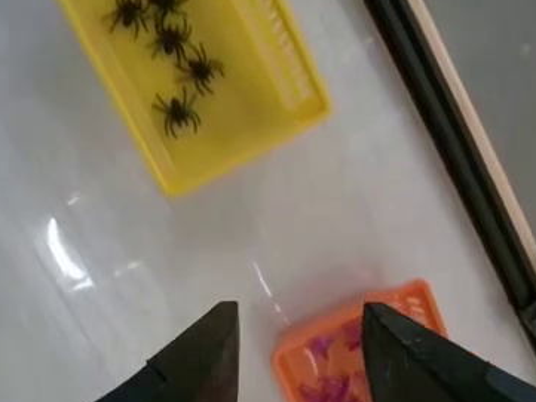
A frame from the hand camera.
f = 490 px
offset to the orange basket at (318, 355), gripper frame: Right: 0.027 m / down: 0.144 m / forward: 0.212 m.
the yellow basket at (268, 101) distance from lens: 0.330 m.
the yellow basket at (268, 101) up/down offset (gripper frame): Up: 0.034 m.
